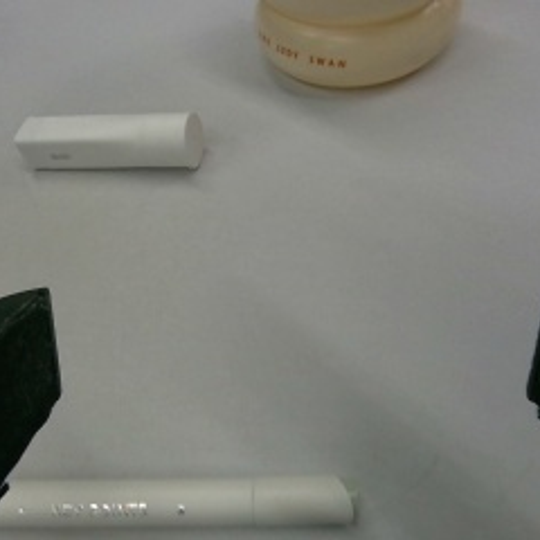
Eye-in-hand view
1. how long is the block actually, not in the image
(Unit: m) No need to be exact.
I'd put the block at 0.09 m.
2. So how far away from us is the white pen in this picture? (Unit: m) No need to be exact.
That's 0.14 m.
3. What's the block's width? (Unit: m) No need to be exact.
0.02 m or so.
